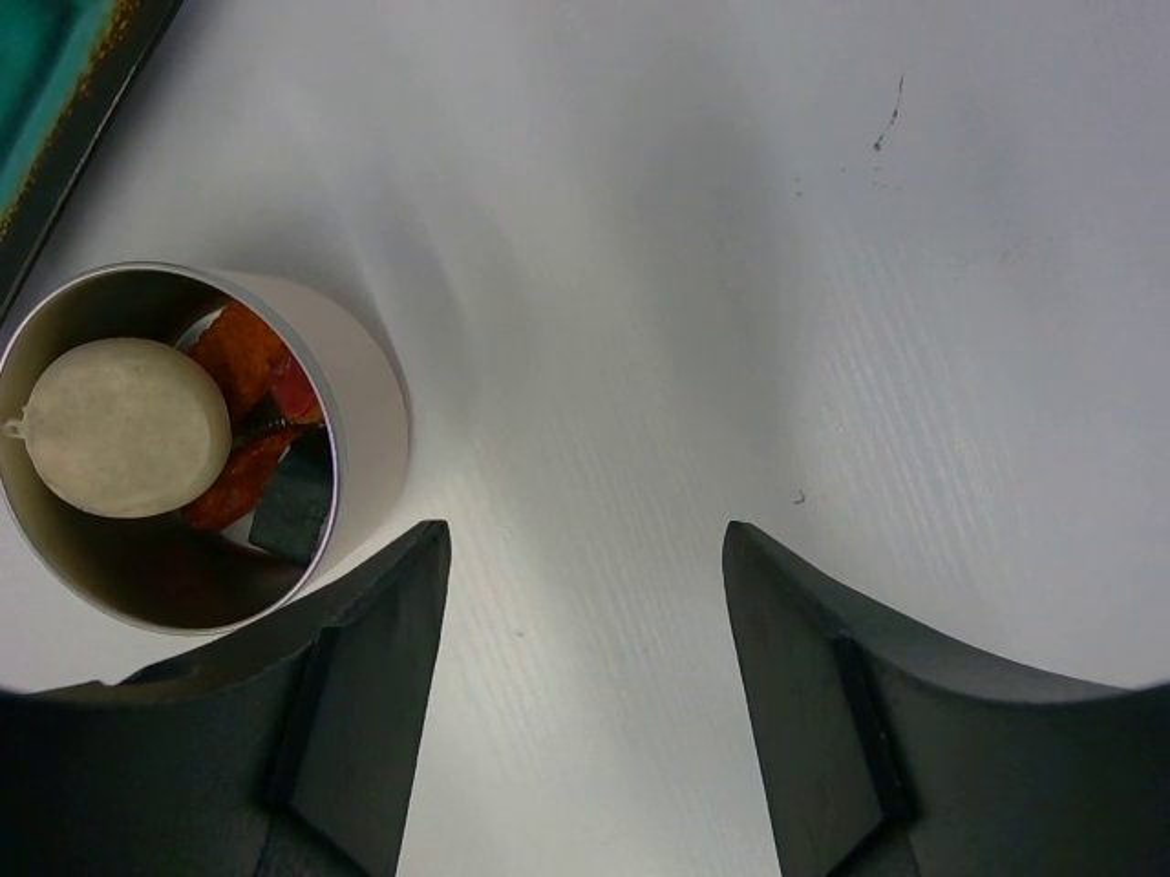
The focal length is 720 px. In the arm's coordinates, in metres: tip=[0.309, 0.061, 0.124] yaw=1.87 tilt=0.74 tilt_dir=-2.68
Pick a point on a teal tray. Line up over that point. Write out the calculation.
Teal tray: pixel (70, 53)
Where the gripper would land: (633, 454)
Gap right in the picture ~ -0.194 m
Gap up in the picture ~ 0.140 m
Picture right, in the arm's axes = (cos(yaw), sin(yaw)) = (cos(1.87), sin(1.87)) = (-0.295, 0.956)
Picture up, in the arm's axes = (-sin(yaw), cos(yaw)) = (-0.956, -0.295)
Move = gap right * picture right + gap up * picture up = -0.194 * (-0.295, 0.956) + 0.140 * (-0.956, -0.295) = (-0.077, -0.227) m
Goal = tip + move = (0.309, 0.061) + (-0.077, -0.227) = (0.232, -0.166) m
Distance to move = sqrt((-0.077)**2 + (-0.227)**2) = 0.240 m
Lined up already (within 0.02 m)? 0.240 >= 0.02, so no
